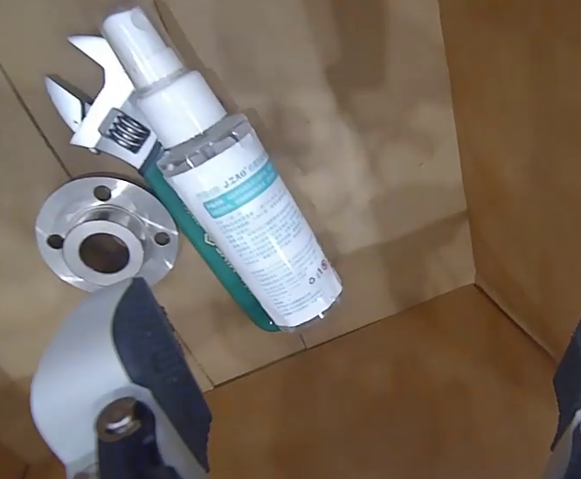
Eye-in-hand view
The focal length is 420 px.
Question: ok so the spot at (148, 228) and the spot at (158, 461), which one is further away from the camera in this shot
Answer: spot at (148, 228)

Question: Estimate how far from the lens the spot at (96, 274) is. In cm, please. No need to be exact. Just the number.
Answer: 20

Question: Looking at this photo, what's the depth of the spot at (237, 395) in cm? No need to be exact. Just the number.
Answer: 25

Question: Camera distance of the spot at (428, 65) in cm? No need to be exact. Just the number.
Answer: 20

